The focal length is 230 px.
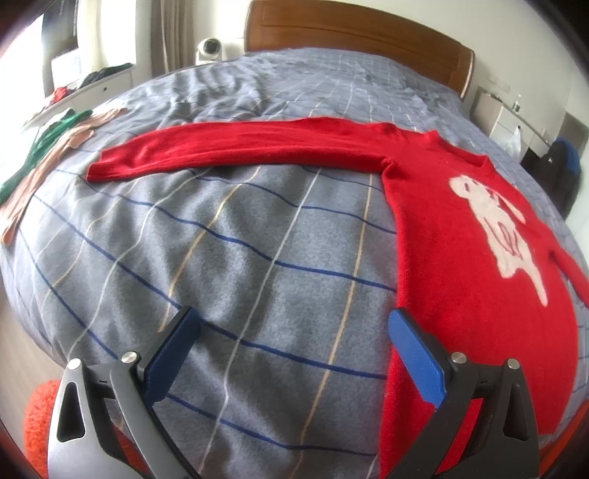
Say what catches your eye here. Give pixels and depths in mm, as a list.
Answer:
- grey checked bed (228, 235): 135 mm

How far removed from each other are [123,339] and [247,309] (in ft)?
0.254

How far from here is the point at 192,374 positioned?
94mm

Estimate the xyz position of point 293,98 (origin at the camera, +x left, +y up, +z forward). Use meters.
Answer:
(-0.002, 0.275, 0.366)

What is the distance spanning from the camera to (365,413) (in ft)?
0.290

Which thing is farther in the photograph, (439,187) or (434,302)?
(439,187)

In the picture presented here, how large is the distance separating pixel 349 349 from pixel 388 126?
1.083 ft

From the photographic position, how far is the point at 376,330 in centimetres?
11.0

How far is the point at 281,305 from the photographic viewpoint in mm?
115

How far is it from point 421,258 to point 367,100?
0.508 metres

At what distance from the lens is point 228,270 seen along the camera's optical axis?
0.122 m

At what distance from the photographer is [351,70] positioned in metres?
0.937

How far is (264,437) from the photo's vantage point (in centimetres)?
8.2

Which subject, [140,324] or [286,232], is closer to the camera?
[140,324]

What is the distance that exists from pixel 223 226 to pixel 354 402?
127mm

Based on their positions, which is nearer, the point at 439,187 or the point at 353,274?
the point at 353,274

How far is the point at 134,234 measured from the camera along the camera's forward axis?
12.9cm

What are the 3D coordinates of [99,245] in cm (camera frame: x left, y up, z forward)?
(13.8, -0.1, 11.9)
